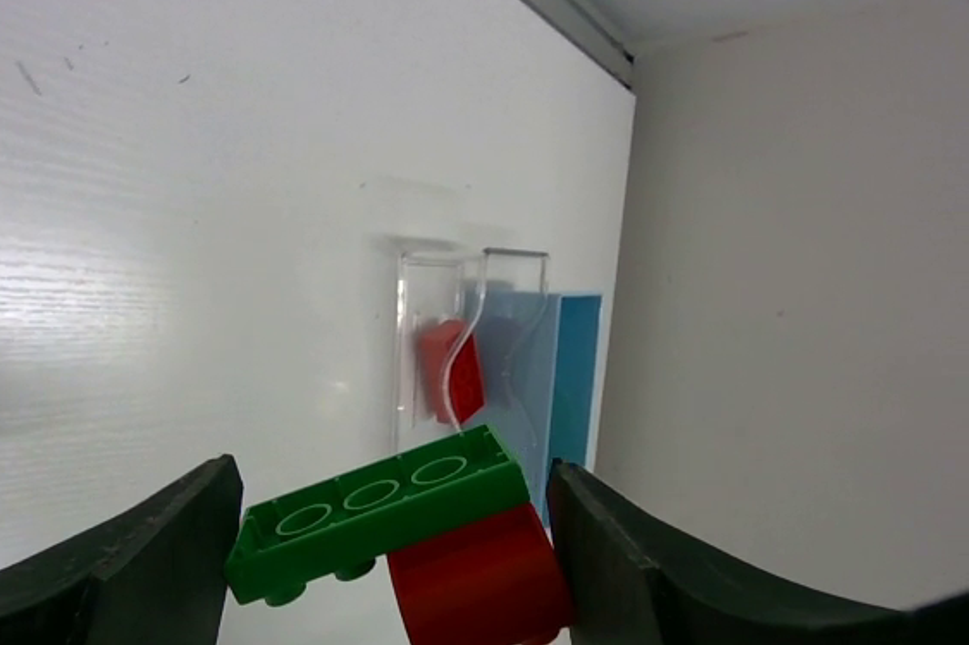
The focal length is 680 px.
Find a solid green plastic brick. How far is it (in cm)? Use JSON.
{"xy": [333, 527], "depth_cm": 13.3}
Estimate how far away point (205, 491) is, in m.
0.12
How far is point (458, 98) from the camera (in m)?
0.44
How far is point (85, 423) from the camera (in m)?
0.27
